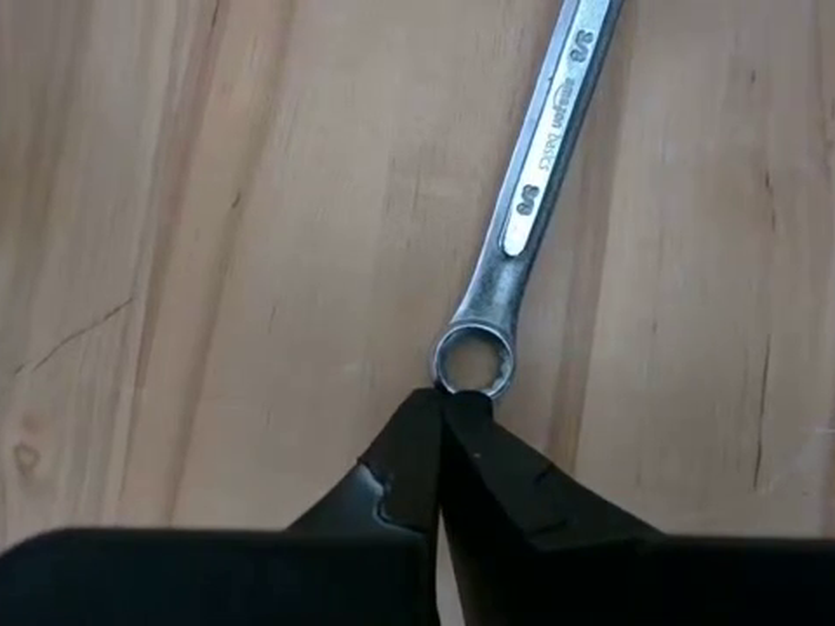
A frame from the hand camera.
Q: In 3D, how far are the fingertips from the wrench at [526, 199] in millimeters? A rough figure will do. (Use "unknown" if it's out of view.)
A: 43
